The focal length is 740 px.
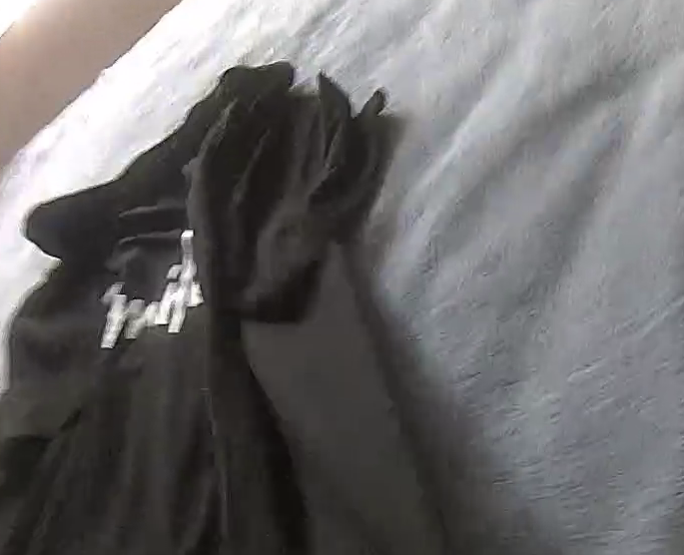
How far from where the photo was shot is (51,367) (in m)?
0.49

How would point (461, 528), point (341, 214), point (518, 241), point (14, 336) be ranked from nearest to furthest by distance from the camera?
point (461, 528)
point (518, 241)
point (341, 214)
point (14, 336)

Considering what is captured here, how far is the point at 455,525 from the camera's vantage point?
0.819 ft

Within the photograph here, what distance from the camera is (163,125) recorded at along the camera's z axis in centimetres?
63.7

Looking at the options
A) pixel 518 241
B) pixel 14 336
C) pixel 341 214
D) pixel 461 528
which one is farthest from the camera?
pixel 14 336

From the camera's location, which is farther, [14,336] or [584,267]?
[14,336]

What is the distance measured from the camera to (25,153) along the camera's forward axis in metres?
1.03

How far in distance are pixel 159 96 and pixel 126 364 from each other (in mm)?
360

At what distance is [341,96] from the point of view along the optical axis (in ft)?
1.42

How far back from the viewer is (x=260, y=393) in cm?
34.3

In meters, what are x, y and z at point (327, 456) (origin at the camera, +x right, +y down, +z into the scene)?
(-0.007, 0.072, 0.294)

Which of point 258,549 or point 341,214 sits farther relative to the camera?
point 341,214

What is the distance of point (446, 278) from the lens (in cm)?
31.6

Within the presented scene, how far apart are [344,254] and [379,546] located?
0.504ft

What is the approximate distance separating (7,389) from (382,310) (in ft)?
1.16

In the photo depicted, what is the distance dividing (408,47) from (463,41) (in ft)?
0.15

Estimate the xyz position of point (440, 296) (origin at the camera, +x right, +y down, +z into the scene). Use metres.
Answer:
(0.041, 0.008, 0.312)

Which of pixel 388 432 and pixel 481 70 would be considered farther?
pixel 481 70

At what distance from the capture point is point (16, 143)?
1714 millimetres

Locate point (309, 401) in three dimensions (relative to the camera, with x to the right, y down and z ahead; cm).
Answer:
(-1.4, 5.3, 31.9)

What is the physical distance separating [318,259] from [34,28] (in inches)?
59.42

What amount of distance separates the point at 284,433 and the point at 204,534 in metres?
0.06

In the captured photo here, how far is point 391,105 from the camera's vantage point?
421mm
